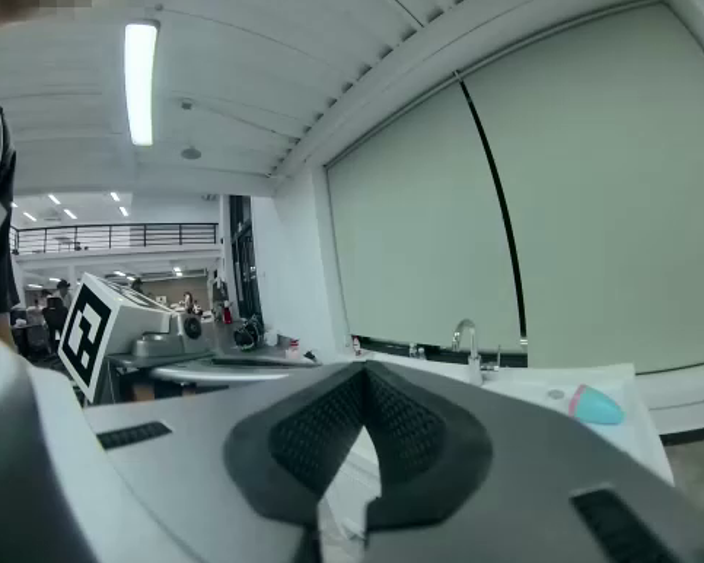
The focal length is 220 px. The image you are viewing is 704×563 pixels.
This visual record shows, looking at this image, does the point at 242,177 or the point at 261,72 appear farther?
the point at 242,177

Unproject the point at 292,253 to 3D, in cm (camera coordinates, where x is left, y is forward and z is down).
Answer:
(85.8, 307.9, -39.7)

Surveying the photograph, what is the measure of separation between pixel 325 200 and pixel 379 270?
1.15 m

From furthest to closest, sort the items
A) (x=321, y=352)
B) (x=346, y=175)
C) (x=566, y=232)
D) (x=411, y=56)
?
1. (x=321, y=352)
2. (x=346, y=175)
3. (x=411, y=56)
4. (x=566, y=232)

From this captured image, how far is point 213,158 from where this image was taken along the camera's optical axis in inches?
92.58

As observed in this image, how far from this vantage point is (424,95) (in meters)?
1.38

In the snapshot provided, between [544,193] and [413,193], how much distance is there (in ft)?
3.25

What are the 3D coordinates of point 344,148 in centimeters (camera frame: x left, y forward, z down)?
(9.5, 220.4, -149.5)

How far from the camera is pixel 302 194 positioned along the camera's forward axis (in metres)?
2.69

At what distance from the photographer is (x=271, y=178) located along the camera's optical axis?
3.20 meters

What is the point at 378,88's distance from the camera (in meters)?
1.42

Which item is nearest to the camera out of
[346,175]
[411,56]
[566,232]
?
[566,232]

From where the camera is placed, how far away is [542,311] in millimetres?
1097

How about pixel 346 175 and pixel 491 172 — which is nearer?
pixel 491 172

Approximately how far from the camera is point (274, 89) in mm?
1516

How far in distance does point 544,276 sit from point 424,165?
1.20m

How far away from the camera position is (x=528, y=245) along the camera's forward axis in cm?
111.3

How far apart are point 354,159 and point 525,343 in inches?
89.58

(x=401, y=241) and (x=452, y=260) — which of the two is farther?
(x=401, y=241)

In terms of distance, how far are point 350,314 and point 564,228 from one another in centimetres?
216.7

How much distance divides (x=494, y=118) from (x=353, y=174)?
148.2 cm

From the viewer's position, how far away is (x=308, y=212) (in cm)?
261.4

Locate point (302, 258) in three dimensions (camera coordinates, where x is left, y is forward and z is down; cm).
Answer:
(65.6, 286.1, -29.2)
